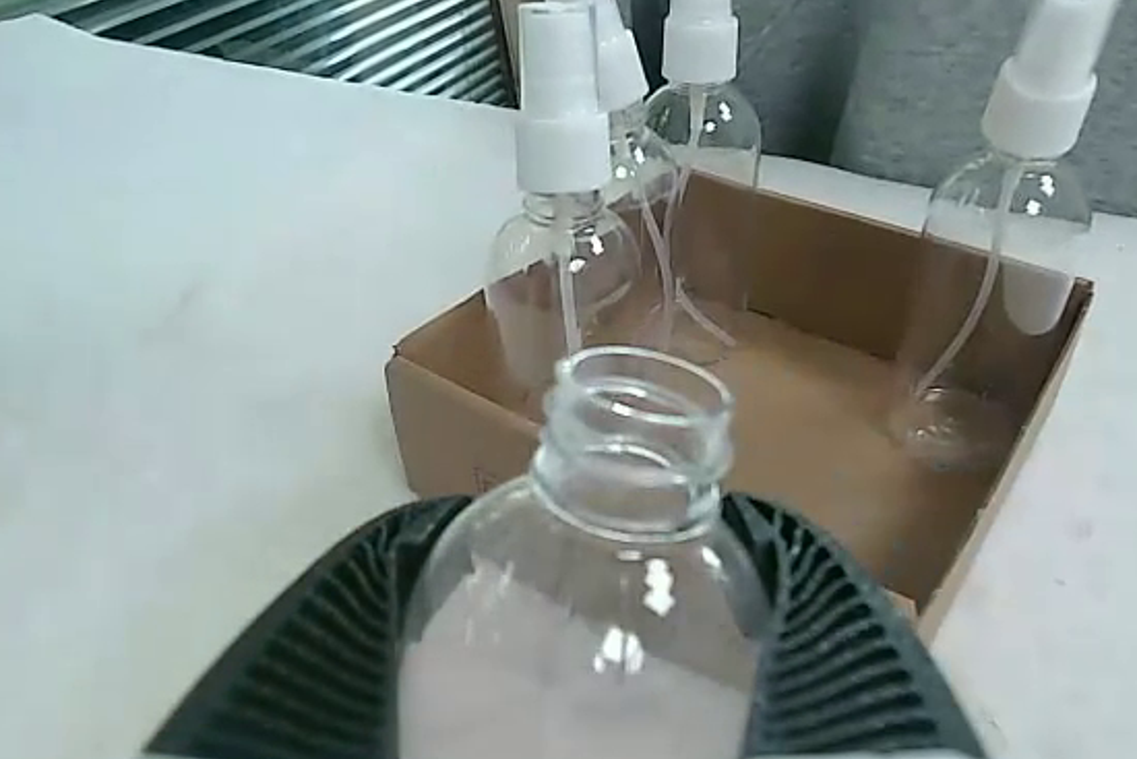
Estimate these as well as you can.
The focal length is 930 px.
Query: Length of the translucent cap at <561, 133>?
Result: 4.1 centimeters.
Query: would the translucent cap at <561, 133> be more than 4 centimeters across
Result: No.
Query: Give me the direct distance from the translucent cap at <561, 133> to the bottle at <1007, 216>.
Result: Around 12.5 centimeters.
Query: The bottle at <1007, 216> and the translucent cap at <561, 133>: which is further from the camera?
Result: My answer is the bottle.
